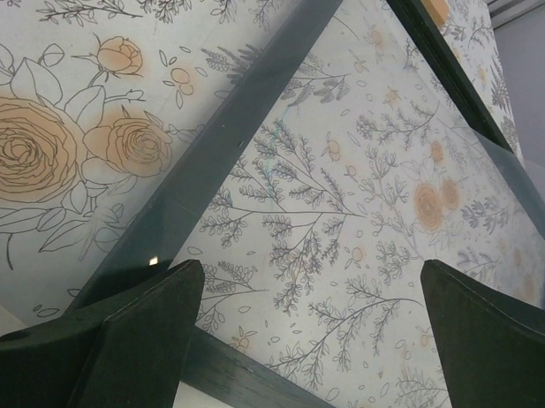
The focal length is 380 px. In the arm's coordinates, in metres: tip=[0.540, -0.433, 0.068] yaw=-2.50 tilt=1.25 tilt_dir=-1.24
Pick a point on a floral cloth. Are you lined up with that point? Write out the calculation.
Floral cloth: at (365, 190)
Spot straight below the gripper: (245, 273)
Error right in the image ~ 0.087 m
Error up in the image ~ 0.062 m
Image right, in the arm's axes = (cos(yaw), sin(yaw)) = (cos(-2.50), sin(-2.50)) = (-0.801, -0.598)
Image up, in the arm's axes = (-sin(yaw), cos(yaw)) = (0.598, -0.801)
Move = error right * image right + error up * image up = 0.087 * (-0.801, -0.598) + 0.062 * (0.598, -0.801) = (-0.033, -0.102) m
Goal = tip + move = (0.540, -0.433) + (-0.033, -0.102) = (0.507, -0.535) m
Distance to move = sqrt((-0.033)**2 + (-0.102)**2) = 0.107 m
Lined up (within 0.02 m)? 0.107 >= 0.02, so no
